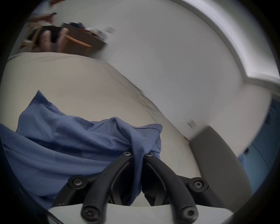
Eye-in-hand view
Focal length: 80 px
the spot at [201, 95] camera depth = 103.8 cm
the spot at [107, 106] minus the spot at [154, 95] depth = -77.1 cm
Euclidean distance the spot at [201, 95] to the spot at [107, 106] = 130.0 cm
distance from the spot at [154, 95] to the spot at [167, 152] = 84.8 cm
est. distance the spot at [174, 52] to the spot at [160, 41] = 27.0 cm
